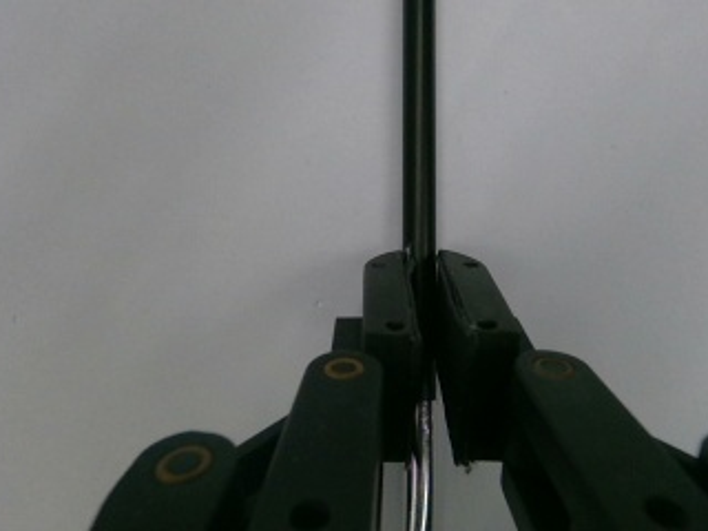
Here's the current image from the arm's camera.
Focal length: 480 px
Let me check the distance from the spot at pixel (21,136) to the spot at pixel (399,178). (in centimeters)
Best guess: 8.9 cm.
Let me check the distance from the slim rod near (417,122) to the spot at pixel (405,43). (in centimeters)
Best guess: 1.9 cm.
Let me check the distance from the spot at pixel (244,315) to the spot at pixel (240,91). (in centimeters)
Best guess: 5.2 cm.
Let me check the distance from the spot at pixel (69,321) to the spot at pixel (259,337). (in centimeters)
Best guess: 4.5 cm.
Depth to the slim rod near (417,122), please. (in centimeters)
The camera is 10.6 cm from the slim rod near (417,122).
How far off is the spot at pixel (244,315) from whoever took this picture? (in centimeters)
I'd estimate 11.1 cm.
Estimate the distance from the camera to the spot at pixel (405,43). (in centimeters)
Looks like 10.8 cm.
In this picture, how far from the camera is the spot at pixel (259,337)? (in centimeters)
The spot at pixel (259,337) sits about 11.1 cm away.
